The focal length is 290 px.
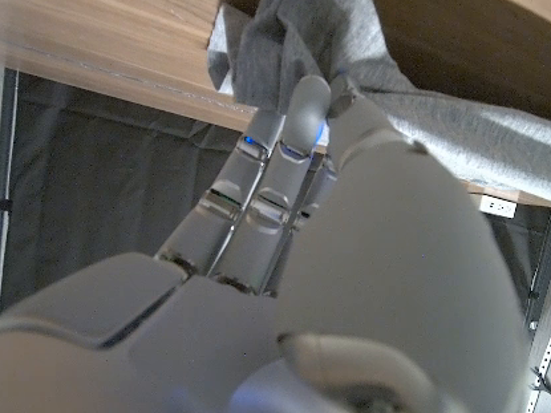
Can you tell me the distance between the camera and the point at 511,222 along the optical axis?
0.933m

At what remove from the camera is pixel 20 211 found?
0.777 m

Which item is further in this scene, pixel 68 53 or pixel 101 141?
pixel 101 141

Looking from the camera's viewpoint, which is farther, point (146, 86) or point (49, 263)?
point (49, 263)

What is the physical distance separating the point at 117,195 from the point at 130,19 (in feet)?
1.925

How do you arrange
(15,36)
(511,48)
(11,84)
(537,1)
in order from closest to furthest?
(537,1), (511,48), (15,36), (11,84)

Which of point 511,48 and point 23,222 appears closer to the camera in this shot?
point 511,48

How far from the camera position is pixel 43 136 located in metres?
0.772

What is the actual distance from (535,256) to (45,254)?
1480 mm

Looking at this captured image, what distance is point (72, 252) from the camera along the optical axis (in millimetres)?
791

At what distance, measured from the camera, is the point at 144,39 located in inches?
12.67

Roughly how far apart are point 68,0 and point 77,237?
64.0 cm

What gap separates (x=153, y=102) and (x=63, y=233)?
15.20 inches

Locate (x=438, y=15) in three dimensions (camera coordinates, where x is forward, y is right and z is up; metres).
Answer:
(0.158, 0.090, 0.097)

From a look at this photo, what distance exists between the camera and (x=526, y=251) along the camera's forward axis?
0.934 meters

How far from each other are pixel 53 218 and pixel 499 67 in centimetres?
91.9

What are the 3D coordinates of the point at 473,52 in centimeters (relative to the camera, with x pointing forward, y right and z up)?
(17.9, 12.6, 9.0)

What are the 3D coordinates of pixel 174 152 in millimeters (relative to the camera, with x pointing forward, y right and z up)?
(795, -253, 127)

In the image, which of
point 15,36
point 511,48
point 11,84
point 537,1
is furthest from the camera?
point 11,84

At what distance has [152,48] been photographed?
344 mm

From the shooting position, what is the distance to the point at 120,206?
79.4 cm

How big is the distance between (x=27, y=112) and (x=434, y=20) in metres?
0.903

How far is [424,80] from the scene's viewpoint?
0.229 meters
